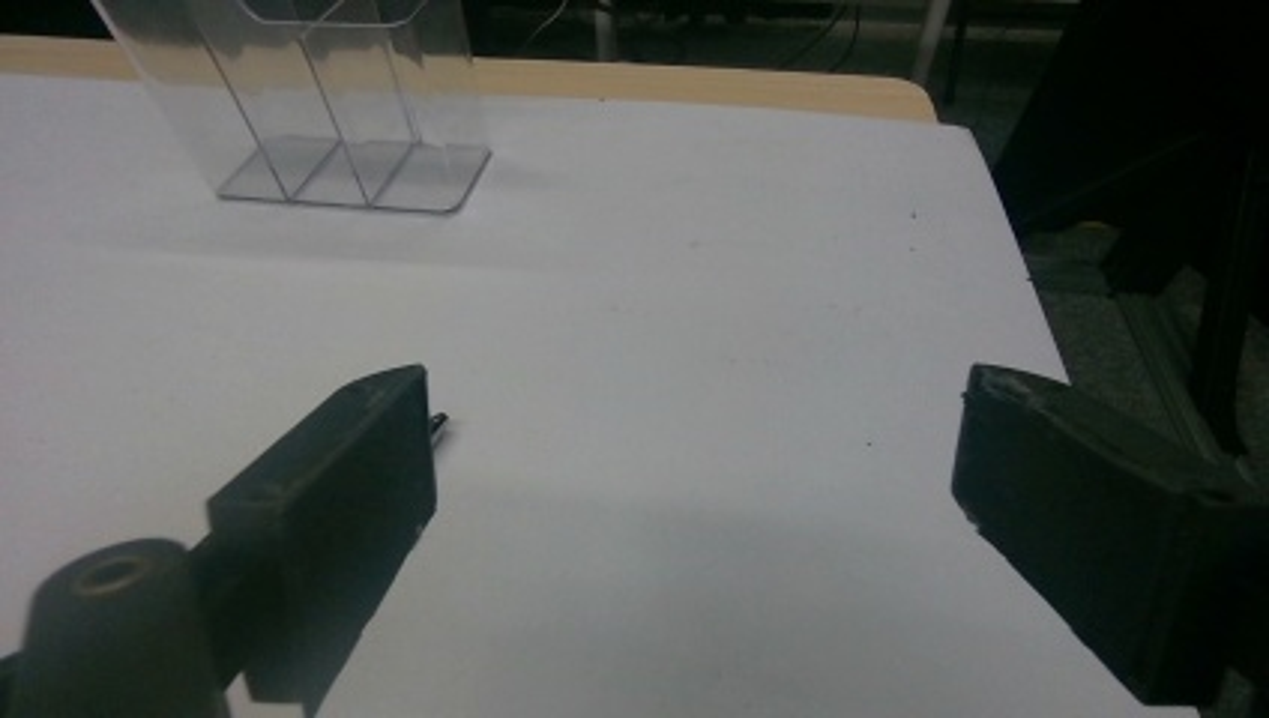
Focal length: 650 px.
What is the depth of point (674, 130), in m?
0.342
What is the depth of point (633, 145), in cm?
33.3
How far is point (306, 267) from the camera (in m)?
0.275
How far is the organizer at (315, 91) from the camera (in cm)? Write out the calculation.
Actual size ≈ 13.3 cm
Opposite edges: (160, 106), (477, 106)
Apparent size = 477 - 160 = 317 px
Depth = focal length * actual size / apparent size = 650 * 13.3 / 317 = 27.3 cm
